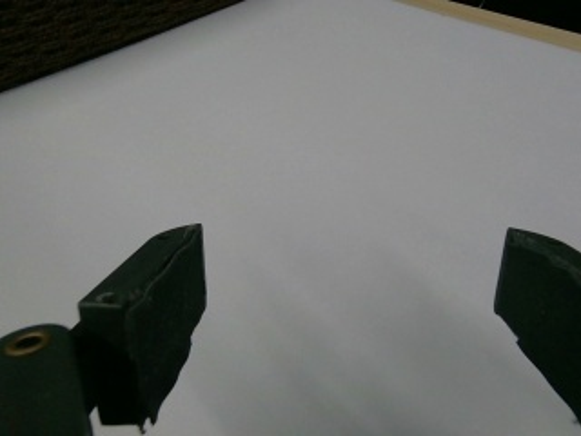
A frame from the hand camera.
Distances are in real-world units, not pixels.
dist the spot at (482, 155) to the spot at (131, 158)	24.3 cm
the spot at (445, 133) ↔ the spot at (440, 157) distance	2.9 cm
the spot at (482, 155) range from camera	25.9 cm
